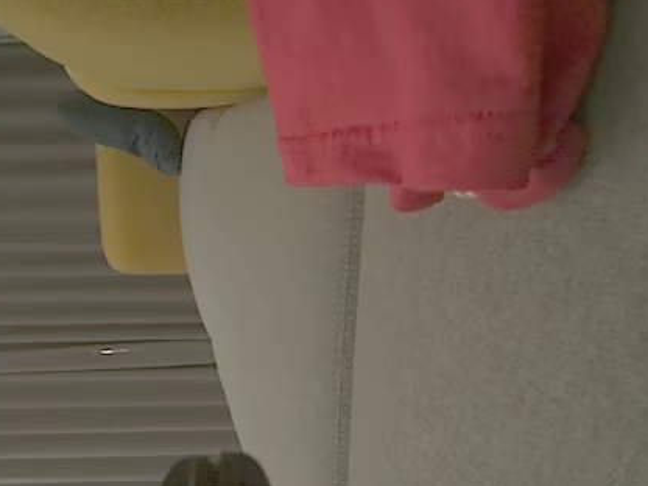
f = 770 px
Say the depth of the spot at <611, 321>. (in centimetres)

19.4

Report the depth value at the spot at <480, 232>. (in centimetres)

26.1

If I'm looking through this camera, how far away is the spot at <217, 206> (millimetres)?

1424

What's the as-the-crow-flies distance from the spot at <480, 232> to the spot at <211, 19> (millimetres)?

373

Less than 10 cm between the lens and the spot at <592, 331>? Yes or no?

No.

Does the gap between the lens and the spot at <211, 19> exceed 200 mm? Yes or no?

Yes.

